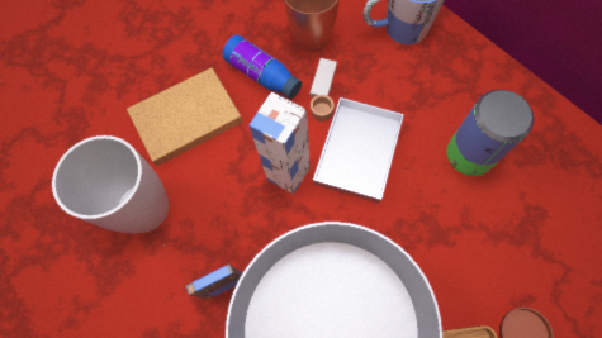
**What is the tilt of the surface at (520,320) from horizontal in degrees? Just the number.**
0

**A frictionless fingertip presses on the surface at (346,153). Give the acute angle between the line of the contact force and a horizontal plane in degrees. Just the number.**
90

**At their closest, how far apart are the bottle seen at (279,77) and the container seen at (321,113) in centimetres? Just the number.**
3

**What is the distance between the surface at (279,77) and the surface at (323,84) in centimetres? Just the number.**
7

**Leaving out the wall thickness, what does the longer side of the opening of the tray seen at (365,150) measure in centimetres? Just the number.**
12

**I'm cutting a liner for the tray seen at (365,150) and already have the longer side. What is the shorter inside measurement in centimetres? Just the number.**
9

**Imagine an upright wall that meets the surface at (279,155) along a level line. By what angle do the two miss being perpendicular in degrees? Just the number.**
90

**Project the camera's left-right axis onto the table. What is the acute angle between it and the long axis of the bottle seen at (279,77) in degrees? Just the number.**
38

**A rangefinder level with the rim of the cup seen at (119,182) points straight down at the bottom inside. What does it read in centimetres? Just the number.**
12

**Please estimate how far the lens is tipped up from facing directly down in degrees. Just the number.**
20

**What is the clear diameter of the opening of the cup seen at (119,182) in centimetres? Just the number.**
9

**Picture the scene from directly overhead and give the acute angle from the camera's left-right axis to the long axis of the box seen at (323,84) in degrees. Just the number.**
75

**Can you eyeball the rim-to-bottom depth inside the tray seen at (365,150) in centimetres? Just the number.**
2

